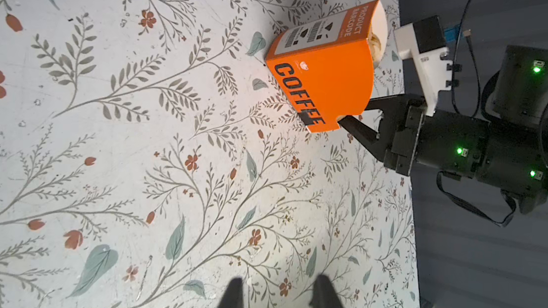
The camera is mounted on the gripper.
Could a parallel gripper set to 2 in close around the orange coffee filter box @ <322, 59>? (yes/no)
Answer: no
